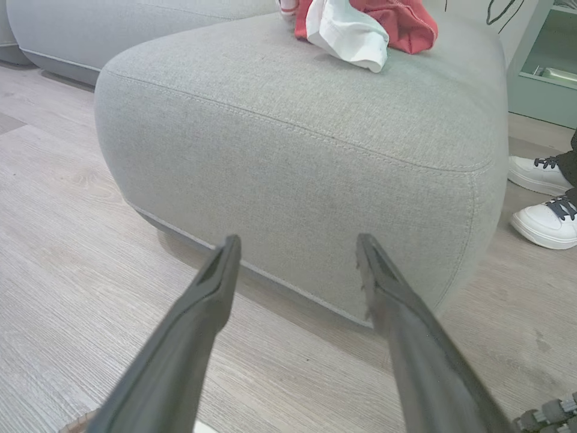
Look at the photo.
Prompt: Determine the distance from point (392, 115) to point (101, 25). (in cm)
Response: 105.0 cm

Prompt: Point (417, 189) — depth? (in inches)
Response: 10.1 in

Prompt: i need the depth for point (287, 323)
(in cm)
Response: 49.3 cm

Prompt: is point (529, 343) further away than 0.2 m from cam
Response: yes

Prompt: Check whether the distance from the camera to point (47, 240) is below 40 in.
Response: yes

